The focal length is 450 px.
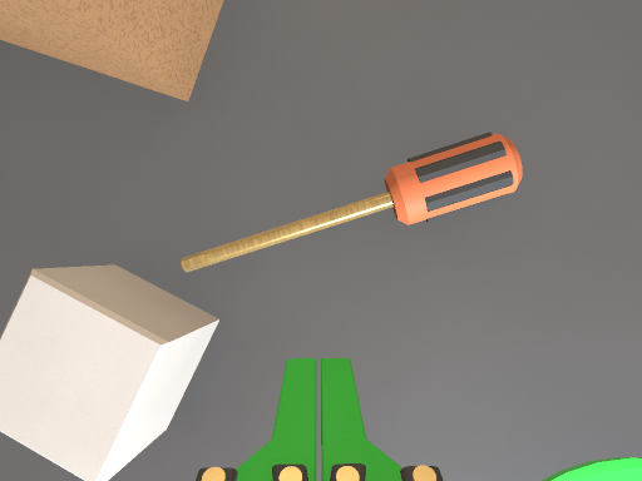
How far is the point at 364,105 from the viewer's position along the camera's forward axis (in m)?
0.18

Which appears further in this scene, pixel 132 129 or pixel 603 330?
pixel 132 129

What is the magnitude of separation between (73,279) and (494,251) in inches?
5.84

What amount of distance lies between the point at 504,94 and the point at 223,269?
0.423 feet

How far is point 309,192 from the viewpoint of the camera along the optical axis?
0.18m

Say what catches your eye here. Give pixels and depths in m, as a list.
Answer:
- cube (95, 366): 0.135 m
- screwdriver (410, 194): 0.153 m

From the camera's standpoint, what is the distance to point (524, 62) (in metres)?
0.17

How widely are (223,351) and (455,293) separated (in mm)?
94

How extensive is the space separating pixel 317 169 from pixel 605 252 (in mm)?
112

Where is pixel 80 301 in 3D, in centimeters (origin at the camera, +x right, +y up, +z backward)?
(-7.2, -1.8, -13.6)

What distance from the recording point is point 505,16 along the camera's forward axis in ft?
0.57

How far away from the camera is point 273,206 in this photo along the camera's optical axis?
18.1cm

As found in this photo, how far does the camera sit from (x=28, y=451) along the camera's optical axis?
0.620 ft

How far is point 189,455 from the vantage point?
182mm

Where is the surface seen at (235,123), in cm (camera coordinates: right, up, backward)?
(-3.5, 4.7, -18.4)

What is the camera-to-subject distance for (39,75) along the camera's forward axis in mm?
193

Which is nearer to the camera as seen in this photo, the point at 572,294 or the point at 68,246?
the point at 572,294
